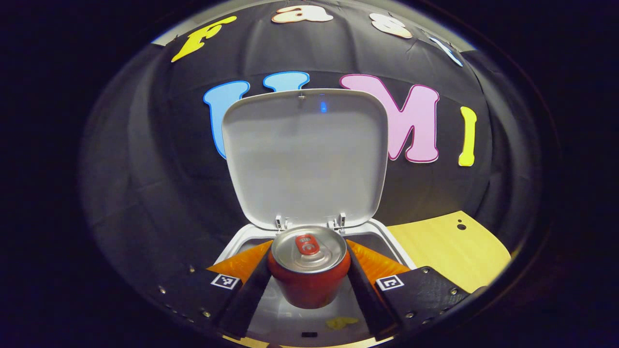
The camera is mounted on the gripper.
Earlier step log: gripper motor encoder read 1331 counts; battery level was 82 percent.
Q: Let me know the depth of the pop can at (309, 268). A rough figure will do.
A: 4 in
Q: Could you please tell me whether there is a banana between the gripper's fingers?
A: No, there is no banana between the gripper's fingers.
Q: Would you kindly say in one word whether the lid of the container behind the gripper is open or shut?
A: Open
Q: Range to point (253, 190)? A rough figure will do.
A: 7 in
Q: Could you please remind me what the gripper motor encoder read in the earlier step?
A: The gripper motor encoder read 1331 counts.
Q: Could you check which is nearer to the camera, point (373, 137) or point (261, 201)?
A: point (373, 137)
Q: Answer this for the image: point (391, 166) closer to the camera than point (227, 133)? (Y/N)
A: N
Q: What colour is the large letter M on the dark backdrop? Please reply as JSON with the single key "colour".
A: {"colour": "pink"}
